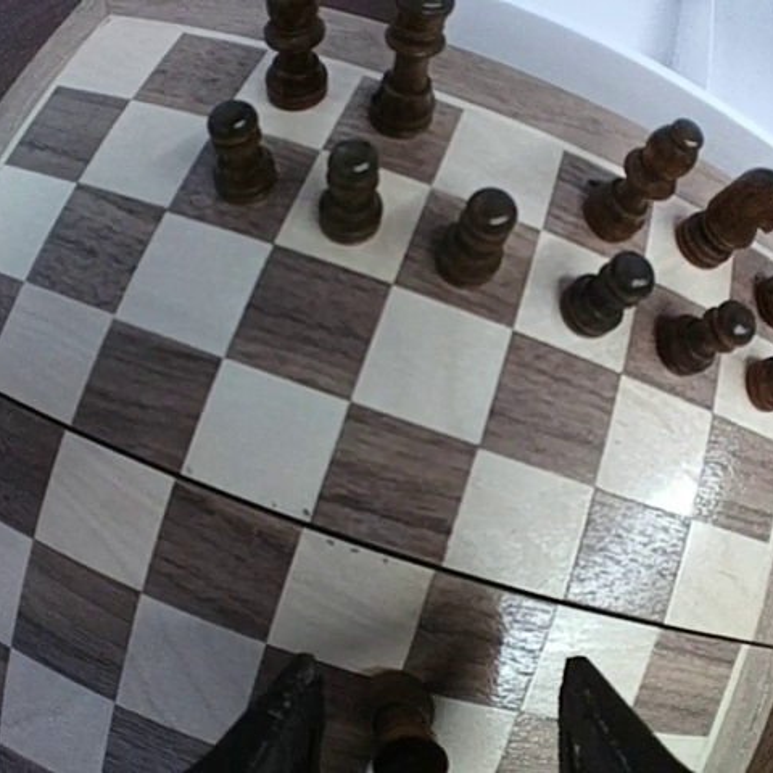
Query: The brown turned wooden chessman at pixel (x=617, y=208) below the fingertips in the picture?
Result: nope
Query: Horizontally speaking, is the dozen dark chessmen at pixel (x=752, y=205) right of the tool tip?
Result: yep
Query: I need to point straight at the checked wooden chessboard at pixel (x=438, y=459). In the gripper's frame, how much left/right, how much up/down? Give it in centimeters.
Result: left by 0.1 cm, up by 2.5 cm
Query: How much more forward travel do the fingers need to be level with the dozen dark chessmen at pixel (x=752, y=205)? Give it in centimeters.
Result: around 6.2 cm
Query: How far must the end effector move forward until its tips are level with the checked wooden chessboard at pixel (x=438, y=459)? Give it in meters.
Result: around 0.042 m
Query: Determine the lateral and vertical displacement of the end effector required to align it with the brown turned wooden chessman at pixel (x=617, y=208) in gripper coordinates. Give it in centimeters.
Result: right by 4.4 cm, up by 7.9 cm
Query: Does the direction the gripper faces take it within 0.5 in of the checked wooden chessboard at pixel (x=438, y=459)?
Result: nope
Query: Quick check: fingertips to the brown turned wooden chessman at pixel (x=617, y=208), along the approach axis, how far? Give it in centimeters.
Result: around 7.4 cm
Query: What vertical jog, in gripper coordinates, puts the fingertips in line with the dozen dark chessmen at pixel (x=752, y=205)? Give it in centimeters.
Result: up by 8.5 cm
